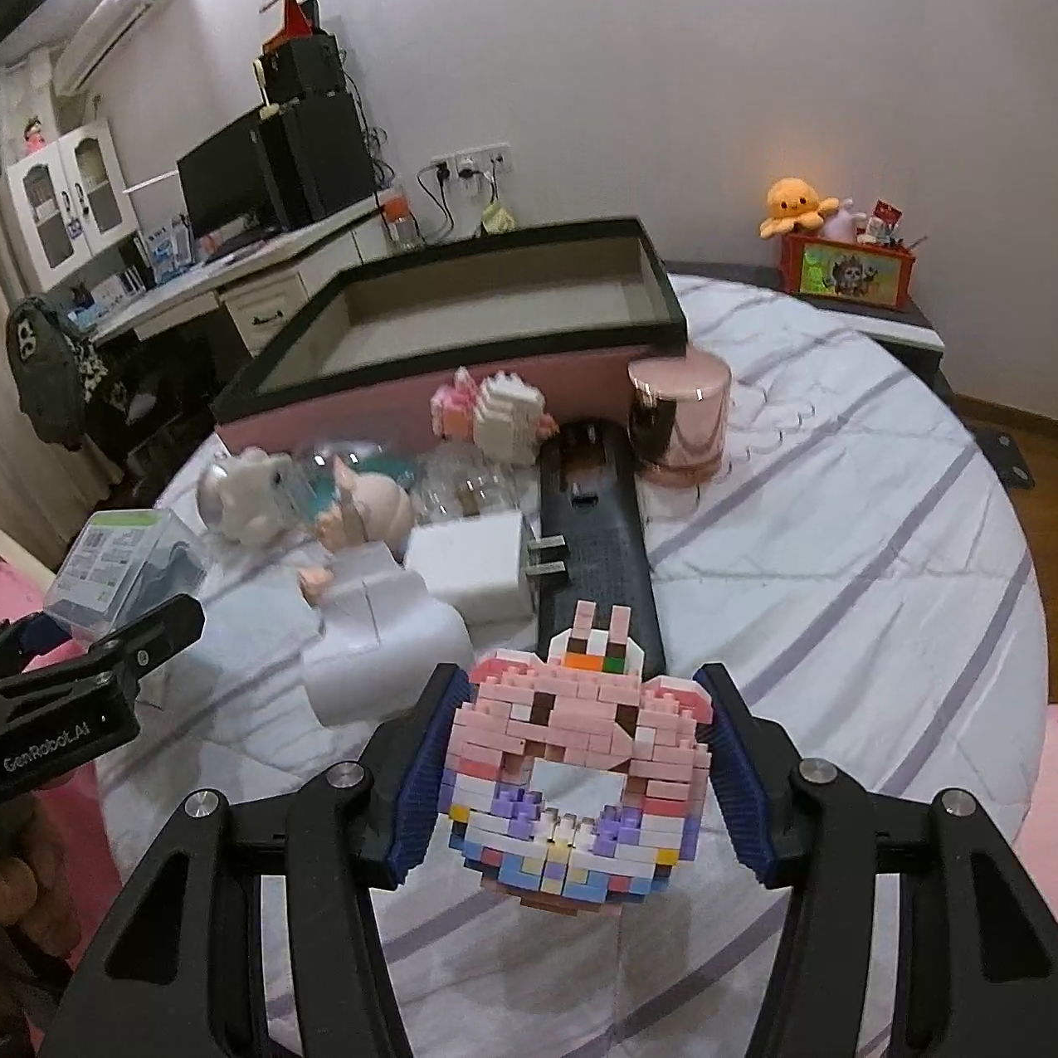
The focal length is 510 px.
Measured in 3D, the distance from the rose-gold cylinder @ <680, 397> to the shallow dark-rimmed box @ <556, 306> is 8.7 inches.
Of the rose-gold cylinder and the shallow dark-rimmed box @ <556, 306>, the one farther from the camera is the shallow dark-rimmed box.
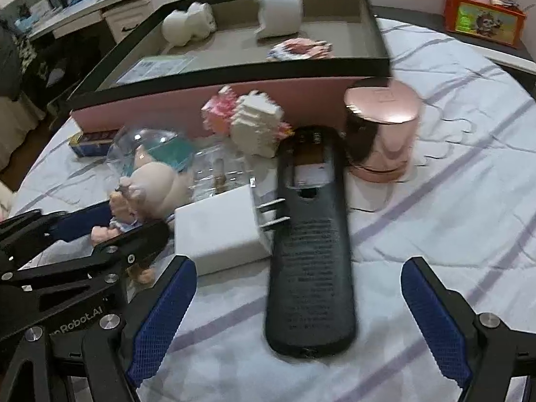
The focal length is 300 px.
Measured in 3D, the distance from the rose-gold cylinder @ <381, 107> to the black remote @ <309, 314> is 4.5 inches.
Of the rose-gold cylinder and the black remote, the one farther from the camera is the rose-gold cylinder.
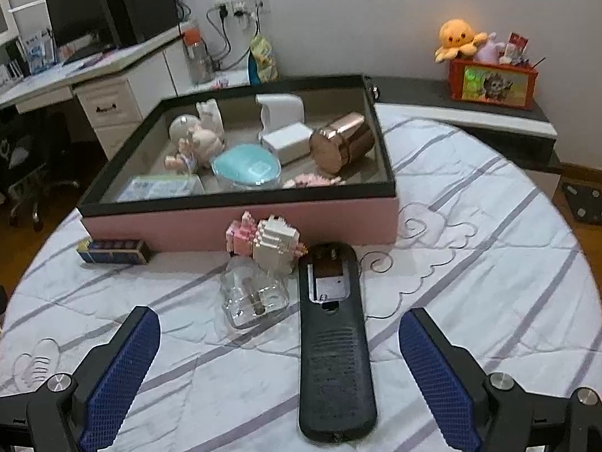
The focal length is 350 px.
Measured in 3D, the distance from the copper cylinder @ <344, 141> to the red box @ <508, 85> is 41.3 inches.
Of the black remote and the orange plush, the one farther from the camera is the orange plush.
